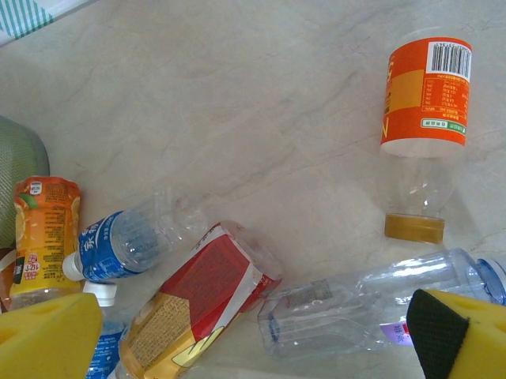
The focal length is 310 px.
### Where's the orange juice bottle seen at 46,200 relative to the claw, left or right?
left

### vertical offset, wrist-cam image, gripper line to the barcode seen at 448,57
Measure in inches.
2.4 inches up

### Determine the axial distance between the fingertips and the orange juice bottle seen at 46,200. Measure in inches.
roughly 8.8 inches

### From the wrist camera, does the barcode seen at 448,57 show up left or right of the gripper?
right

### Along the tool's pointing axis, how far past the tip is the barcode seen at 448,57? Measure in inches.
roughly 6.7 inches

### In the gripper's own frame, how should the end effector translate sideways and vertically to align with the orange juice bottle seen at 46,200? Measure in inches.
8.7 inches left / 3.3 inches down

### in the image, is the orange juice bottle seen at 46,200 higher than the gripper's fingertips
yes

